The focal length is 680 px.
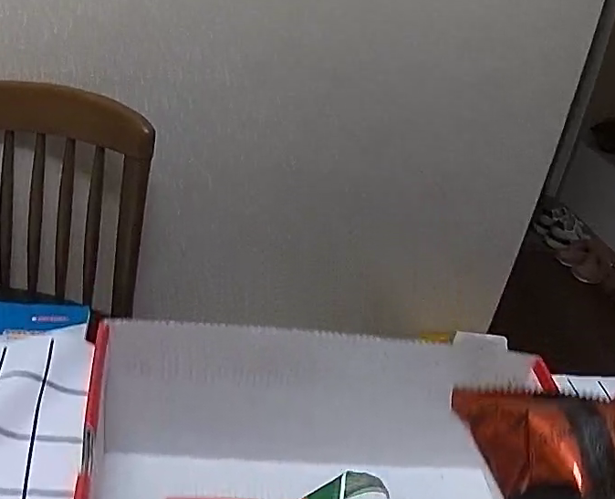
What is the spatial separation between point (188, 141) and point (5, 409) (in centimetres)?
75.6

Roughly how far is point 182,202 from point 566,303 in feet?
5.580

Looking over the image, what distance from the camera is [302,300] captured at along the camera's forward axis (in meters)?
1.336

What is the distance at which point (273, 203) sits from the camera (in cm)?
121.6

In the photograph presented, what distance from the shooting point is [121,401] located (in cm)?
40.0

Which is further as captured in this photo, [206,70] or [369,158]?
[369,158]

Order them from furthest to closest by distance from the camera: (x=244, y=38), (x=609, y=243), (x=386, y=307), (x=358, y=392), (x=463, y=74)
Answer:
1. (x=609, y=243)
2. (x=386, y=307)
3. (x=463, y=74)
4. (x=244, y=38)
5. (x=358, y=392)

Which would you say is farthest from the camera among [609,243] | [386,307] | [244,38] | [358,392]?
[609,243]

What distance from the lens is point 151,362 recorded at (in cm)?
39.0

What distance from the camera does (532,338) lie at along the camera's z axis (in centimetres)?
212.7

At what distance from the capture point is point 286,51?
1.079 meters

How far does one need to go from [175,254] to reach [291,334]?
0.855 metres

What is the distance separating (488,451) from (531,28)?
107.9 centimetres

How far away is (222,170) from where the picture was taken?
1160 millimetres

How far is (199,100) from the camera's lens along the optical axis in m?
1.087

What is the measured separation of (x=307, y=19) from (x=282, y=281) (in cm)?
50.1

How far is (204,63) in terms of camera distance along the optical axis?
105.9 cm

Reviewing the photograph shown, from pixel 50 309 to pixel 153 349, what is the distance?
75.4 centimetres

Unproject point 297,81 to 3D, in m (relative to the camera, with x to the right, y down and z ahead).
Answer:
(-0.015, -0.280, 1.110)

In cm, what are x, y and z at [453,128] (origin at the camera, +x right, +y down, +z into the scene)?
(26.2, -22.6, 121.8)

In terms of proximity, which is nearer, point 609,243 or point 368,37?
point 368,37

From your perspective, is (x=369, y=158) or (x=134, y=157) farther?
(x=369, y=158)

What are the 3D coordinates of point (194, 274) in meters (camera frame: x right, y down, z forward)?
(-0.207, 0.043, 1.249)
